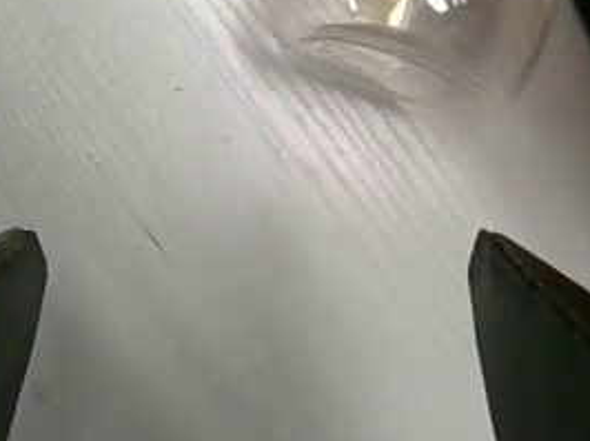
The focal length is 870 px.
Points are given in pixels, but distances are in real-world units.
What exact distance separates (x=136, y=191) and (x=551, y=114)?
0.121 m

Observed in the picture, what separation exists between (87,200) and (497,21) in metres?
0.118

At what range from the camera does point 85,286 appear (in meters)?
0.239

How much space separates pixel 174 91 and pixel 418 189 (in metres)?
0.074

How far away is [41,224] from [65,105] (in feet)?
0.109

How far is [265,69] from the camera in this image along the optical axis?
0.785ft

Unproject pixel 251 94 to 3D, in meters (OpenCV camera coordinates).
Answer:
(-0.012, -0.035, 0.240)

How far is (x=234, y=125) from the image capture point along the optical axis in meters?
0.240

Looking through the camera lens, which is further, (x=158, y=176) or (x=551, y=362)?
(x=158, y=176)

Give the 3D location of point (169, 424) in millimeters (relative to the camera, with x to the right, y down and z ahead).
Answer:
(-35, 56, 246)

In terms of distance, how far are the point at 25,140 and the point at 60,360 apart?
61mm

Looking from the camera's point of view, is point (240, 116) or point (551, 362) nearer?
point (551, 362)

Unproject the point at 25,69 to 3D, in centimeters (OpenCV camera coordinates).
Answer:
(-7.3, -4.1, 23.1)

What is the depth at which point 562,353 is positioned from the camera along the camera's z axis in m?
0.107

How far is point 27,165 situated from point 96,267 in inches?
1.31

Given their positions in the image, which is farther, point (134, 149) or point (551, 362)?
point (134, 149)

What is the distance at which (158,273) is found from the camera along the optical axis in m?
0.242

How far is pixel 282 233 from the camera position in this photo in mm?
245

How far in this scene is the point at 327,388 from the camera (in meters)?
0.251

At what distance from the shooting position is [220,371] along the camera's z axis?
247mm

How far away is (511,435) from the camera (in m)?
0.130
